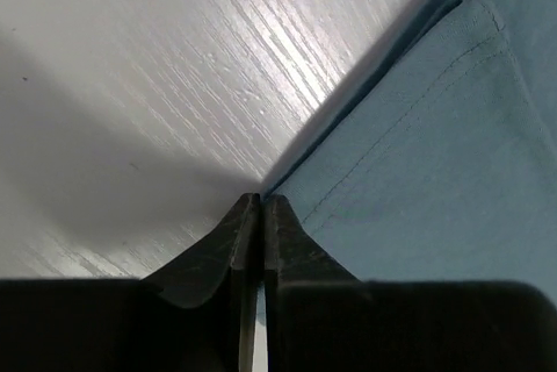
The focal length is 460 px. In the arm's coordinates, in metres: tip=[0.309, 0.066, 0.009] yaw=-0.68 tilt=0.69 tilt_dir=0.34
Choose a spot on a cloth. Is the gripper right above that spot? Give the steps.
Cloth: pixel (463, 170)
Going straight down, the gripper lands at: (262, 202)
Gap right in the picture: about 0.082 m
Gap up in the picture: about 0.001 m
Picture right, in the arm's axes = (cos(yaw), sin(yaw)) = (cos(-0.68), sin(-0.68)) = (0.778, -0.629)
Picture up, in the arm's axes = (-sin(yaw), cos(yaw)) = (0.629, 0.778)
Move = gap right * picture right + gap up * picture up = 0.082 * (0.778, -0.629) + 0.001 * (0.629, 0.778) = (0.064, -0.051) m
New position = tip + move = (0.309, 0.066) + (0.064, -0.051) = (0.373, 0.015) m
Distance to move = sqrt(0.064^2 + (-0.051)^2) = 0.082 m
Lined up (within 0.02 m)? 0.082 >= 0.02, so no
